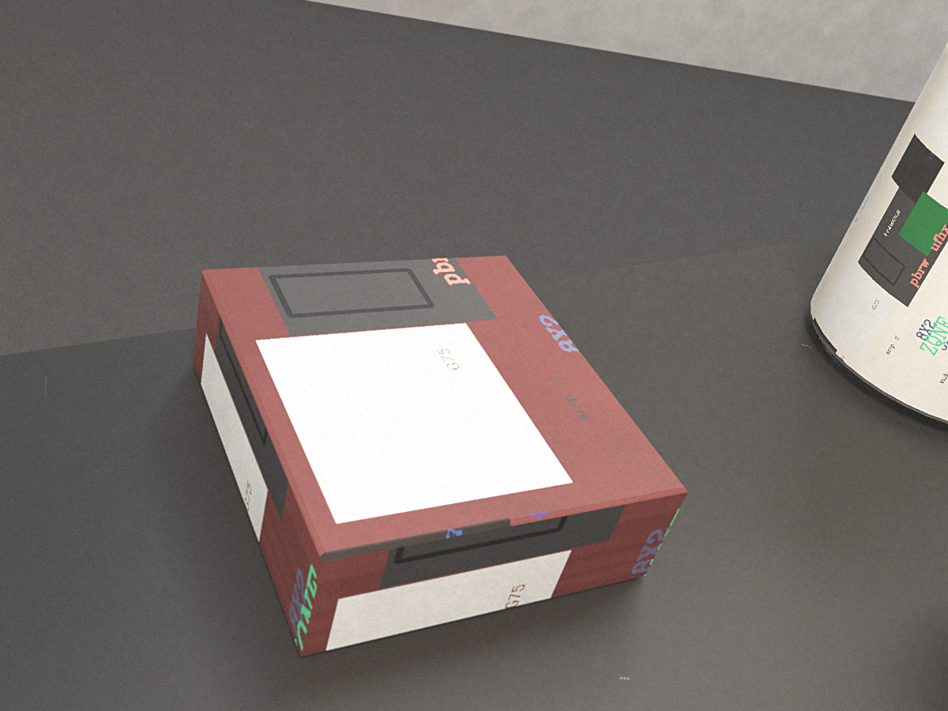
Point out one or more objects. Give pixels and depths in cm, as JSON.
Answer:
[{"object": "box", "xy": [421, 444], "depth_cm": 19.0}]

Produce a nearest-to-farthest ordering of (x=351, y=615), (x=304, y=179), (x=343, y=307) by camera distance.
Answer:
(x=351, y=615)
(x=343, y=307)
(x=304, y=179)

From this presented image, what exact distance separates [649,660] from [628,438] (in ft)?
0.142

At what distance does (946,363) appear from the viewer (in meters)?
0.274

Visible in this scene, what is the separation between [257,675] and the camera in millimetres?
175

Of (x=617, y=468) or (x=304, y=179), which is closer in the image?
(x=617, y=468)

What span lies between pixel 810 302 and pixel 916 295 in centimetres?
5.7

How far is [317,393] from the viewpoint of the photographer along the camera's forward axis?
195 mm

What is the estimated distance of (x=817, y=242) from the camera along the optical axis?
0.365 meters

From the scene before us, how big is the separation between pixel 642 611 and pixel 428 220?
1626 mm

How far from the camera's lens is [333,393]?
0.196 m

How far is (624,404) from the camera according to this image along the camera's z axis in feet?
0.856

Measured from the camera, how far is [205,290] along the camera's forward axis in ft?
0.712

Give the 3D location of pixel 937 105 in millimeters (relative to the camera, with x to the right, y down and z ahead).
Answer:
(120, -65, 264)

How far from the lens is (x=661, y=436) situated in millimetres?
254

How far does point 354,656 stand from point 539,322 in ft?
0.286

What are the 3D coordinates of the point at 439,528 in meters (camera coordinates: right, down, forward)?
(-0.006, 0.030, 0.175)

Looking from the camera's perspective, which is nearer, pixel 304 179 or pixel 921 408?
pixel 921 408
